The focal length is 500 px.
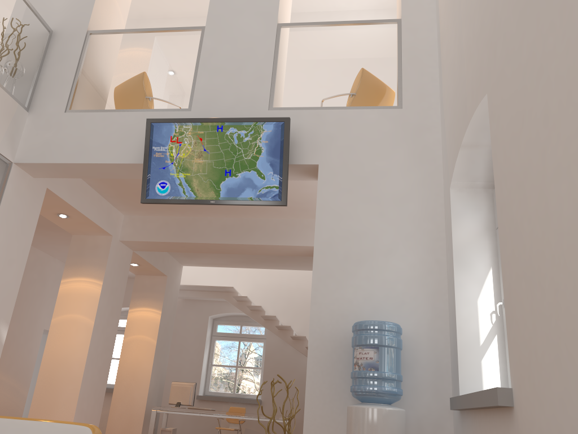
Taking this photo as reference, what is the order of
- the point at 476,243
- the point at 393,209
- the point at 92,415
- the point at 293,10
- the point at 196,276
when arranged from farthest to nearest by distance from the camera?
the point at 196,276, the point at 293,10, the point at 92,415, the point at 393,209, the point at 476,243

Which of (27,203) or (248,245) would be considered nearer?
(27,203)

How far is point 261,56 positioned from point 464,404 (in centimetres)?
382

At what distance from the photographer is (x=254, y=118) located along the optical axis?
463 centimetres

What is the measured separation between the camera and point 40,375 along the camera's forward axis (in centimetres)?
660

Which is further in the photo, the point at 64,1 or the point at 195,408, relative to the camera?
the point at 195,408

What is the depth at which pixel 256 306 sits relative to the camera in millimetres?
9663

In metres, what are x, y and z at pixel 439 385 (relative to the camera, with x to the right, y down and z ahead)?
(1.15, 1.29, 3.84)

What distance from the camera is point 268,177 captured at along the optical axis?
4.56 metres

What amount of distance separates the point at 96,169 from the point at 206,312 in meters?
6.31

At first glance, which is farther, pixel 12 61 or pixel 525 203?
pixel 12 61

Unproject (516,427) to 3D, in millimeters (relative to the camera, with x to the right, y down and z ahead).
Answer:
(1013, 937, 2231)

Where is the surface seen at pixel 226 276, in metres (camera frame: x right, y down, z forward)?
(-1.40, 1.31, 11.15)

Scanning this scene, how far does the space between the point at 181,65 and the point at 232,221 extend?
8.45 ft

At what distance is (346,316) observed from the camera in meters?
4.13

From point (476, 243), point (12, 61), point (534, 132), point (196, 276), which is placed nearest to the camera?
point (534, 132)

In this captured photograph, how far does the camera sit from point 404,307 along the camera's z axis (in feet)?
13.4

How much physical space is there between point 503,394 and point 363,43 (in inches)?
152

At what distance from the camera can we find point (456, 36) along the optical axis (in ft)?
12.9

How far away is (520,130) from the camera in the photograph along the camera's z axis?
7.40ft

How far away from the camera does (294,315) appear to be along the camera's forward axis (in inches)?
418

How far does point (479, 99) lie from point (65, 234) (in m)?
7.61

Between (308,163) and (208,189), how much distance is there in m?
0.96
